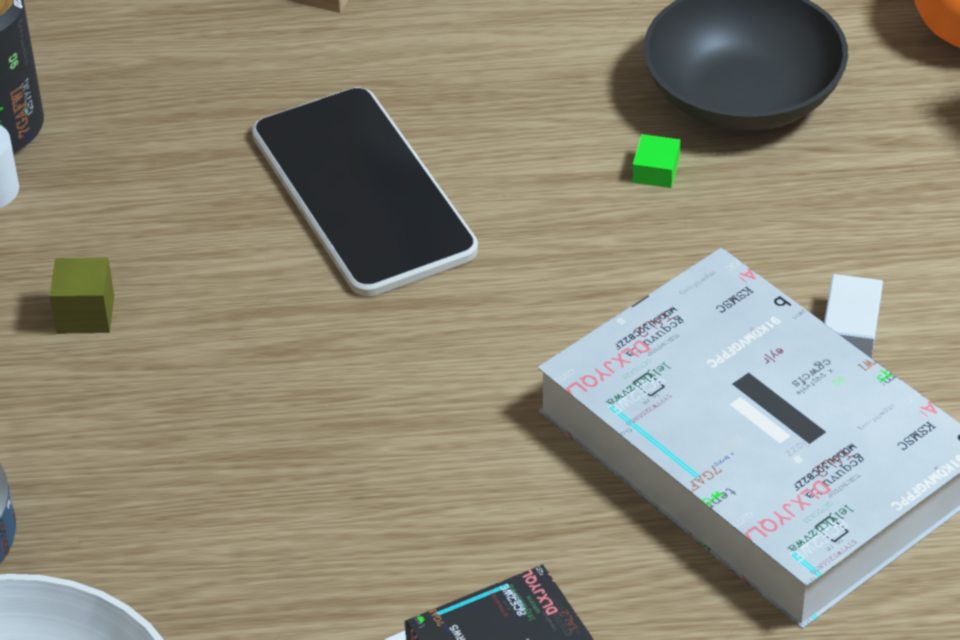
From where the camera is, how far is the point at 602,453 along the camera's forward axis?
1384 millimetres

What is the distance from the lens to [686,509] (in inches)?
52.97

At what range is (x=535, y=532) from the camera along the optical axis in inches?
53.41

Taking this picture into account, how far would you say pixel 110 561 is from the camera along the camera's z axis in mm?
1350

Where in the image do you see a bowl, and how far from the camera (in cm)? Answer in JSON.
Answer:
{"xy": [745, 60], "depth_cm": 159.2}

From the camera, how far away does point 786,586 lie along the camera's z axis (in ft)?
4.29

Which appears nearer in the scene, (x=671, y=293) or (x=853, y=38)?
(x=671, y=293)

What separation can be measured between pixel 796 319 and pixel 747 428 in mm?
79

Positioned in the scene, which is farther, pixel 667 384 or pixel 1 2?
pixel 1 2

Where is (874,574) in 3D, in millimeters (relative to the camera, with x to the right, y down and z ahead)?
(188, 121, 1333)

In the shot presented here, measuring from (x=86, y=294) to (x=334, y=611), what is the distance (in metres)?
0.23

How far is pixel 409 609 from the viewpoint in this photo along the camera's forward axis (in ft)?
4.35

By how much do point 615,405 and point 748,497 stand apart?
8.6cm

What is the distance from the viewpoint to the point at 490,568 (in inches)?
52.82

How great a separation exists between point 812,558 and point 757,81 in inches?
14.62

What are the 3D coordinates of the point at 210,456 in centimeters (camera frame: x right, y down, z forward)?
(-13.4, 6.8, 139.6)

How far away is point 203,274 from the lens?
4.876ft

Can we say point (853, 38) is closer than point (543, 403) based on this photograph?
No
